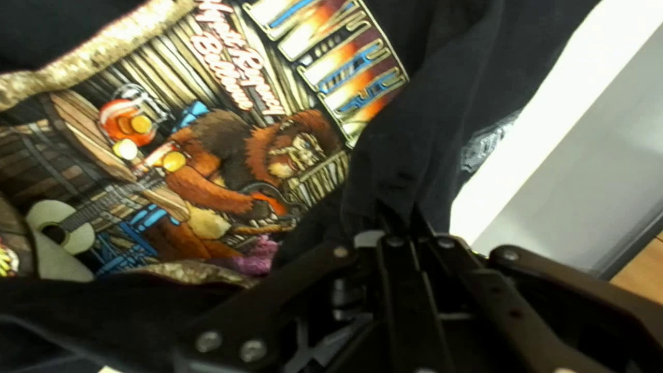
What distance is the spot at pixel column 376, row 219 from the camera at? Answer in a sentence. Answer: The camera's distance to the spot at pixel column 376, row 219 comes out to 15.6 cm.
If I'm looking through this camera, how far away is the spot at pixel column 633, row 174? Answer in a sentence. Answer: Relative to the camera, the spot at pixel column 633, row 174 sits at a depth of 185.9 cm.
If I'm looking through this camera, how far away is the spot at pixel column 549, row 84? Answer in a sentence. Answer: The camera's distance to the spot at pixel column 549, row 84 comes out to 26.4 cm.
